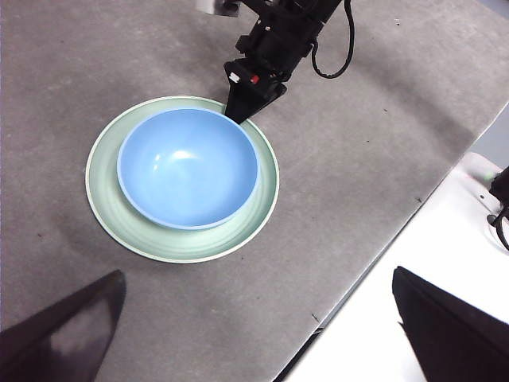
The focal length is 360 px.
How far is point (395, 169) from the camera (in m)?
0.499
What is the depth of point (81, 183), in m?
0.393
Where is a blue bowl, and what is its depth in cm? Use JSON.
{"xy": [188, 170], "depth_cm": 42.0}
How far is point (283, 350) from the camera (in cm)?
33.8
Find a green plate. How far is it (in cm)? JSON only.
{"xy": [160, 243], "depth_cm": 35.9}
